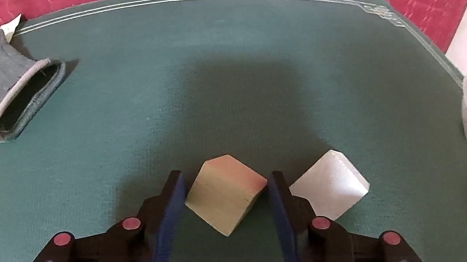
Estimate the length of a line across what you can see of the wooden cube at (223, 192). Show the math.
Actual size ≈ 3.1 cm
Edges: (197, 174), (249, 210)
Size in pixels = sqrt((249 - 197)^2 + (210 - 174)^2) = 63 px
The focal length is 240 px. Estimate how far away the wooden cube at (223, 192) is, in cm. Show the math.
Distance from the camera = focal length * actual size / size in pixels = 240 * 3.1 / 63 = 11.8 cm
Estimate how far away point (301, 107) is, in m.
0.172
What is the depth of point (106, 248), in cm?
6.2
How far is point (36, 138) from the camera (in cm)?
13.5
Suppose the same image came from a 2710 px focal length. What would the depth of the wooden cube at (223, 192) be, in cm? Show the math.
Distance from the camera = focal length * actual size / size in pixels = 2710 * 3.1 / 63 = 133.3 cm
